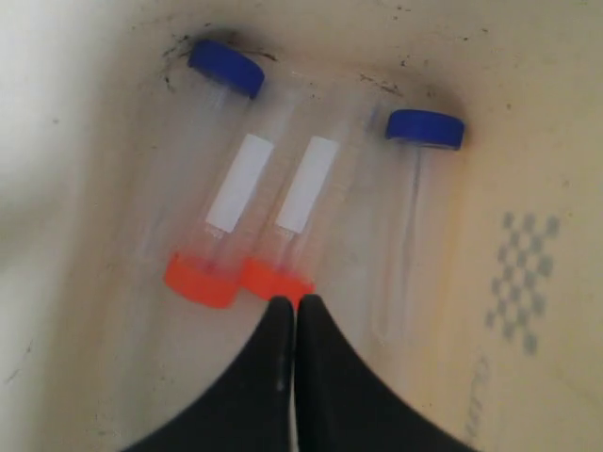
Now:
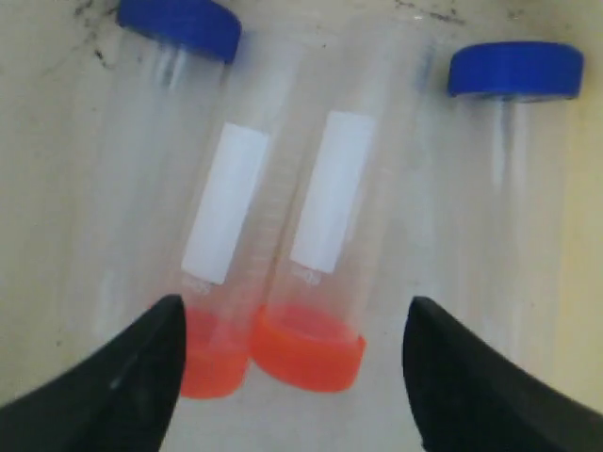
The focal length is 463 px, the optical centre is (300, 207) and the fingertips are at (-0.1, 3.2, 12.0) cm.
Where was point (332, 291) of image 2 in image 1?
[299, 245]
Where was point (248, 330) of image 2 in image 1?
[242, 266]
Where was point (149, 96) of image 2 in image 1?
[198, 111]
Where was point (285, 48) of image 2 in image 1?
[289, 93]
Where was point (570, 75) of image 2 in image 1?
[456, 136]
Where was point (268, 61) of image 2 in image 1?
[278, 100]
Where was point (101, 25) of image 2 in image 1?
[174, 63]
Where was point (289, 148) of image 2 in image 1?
[283, 155]
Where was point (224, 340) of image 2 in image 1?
[226, 270]
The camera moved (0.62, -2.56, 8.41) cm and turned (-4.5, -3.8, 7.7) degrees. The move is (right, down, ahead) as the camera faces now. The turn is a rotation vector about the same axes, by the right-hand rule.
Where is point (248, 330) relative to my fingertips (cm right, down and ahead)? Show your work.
In image 1: (242, 266)
Lens distortion: small
Without the rotation = (242, 266) rotated by (4.5, 3.8, -7.7) degrees = (279, 234)
Shift in y = 234 - 330 = -96 px
Pixels from centre = 234 - 207 = 27 px
Depth = (focal length * move down - pixels from centre * move ahead) / shift = (463 * (-2.56) - 27 * 8.41) / (-96) = (-1185.28 - 227.07) / (-96) = -1412.35 / (-96) = 14.7 cm
Right of the camera = (x - centre x) * depth / focal length = (248 - 300) * 14.7 / 463 = -1.7 cm
Down from the camera = (y - centre y) * depth / focal length = (330 - 207) * 14.7 / 463 = 3.9 cm
From the fingertips = (right, down, depth) - fingertips = (-1.7, 3.9, 14.7) - (-0.1, 3.2, 12.0) = (-1.6, 0.7, 2.7) cm
Between the fingers? no
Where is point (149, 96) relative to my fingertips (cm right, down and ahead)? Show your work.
In image 1: (198, 111)
Lens distortion: small
Without the rotation = (198, 111) rotated by (4.5, 3.8, -7.7) degrees = (214, 87)
Shift in x = 214 - 149 = 65 px
Pixels from centre = 214 - 300 = -86 px
Depth = (focal length * move right - pixels from centre * move ahead) / shift = (463 * 0.62 - (-86) * 8.41) / 65 = (287.06 - (-723.26)) / 65 = 1010.32 / 65 = 15.5 cm
Right of the camera = (x - centre x) * depth / focal length = (149 - 300) * 15.5 / 463 = -5.1 cm
Down from the camera = (y - centre y) * depth / focal length = (96 - 207) * 15.5 / 463 = -3.7 cm
From the fingertips = (right, down, depth) - fingertips = (-5.1, -3.7, 15.5) - (-0.1, 3.2, 12.0) = (-5.0, -6.9, 3.5) cm
Between the fingers? no
